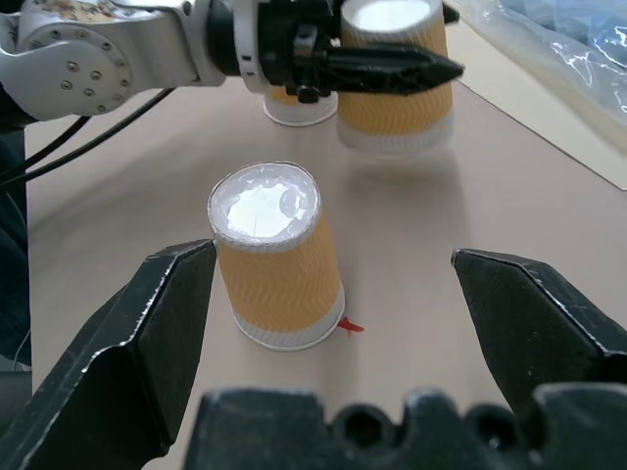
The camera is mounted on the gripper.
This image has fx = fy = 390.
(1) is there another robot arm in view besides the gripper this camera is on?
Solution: Yes, a white and black arm reaches in from the upper left.
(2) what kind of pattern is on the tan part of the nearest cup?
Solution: fine wavy ridges
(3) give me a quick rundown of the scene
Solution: Looking down at a beige table with a few tan and white paper cups placed upside down or lidded. A white and black robot arm is at one of the cups near the top, while this camera's dark gripper jaws are open around another. Some clear plastic is in the top right corner.
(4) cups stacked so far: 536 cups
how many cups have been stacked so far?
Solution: 536 cups
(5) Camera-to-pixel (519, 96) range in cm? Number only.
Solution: 35.0
